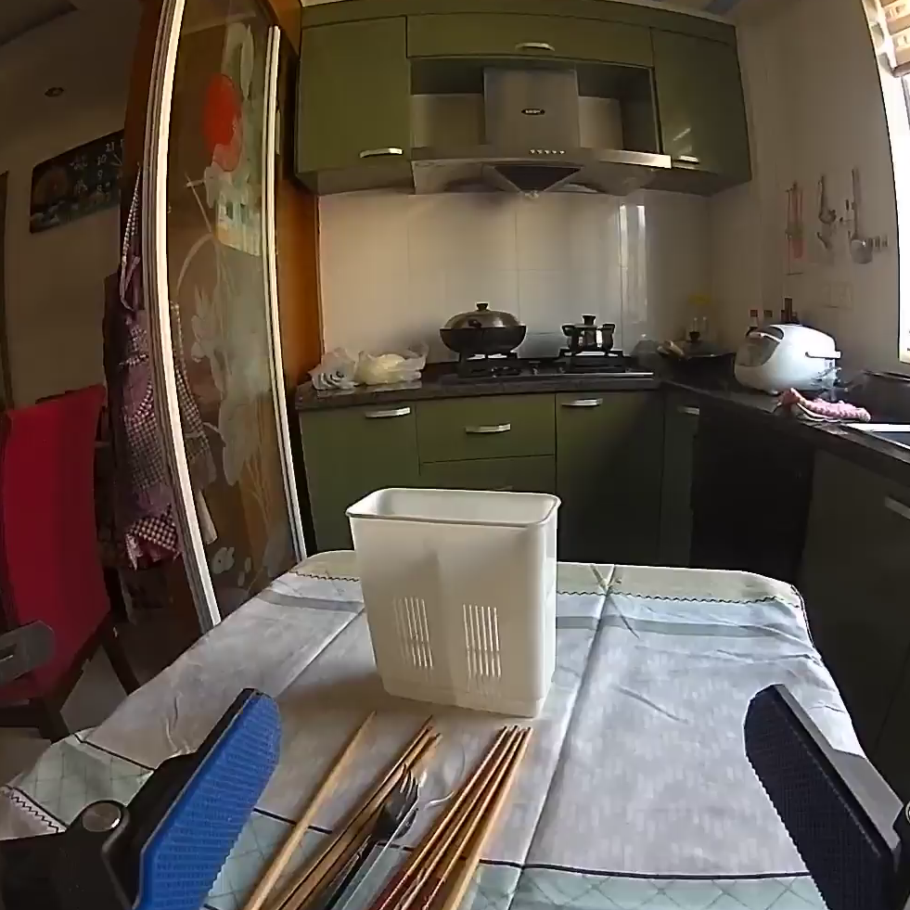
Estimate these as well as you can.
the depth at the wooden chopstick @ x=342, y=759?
Close to 36.9 centimetres.
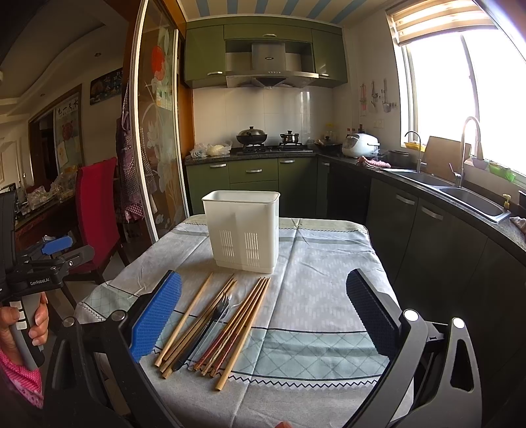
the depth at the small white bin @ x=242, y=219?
Close to 36.4 centimetres.
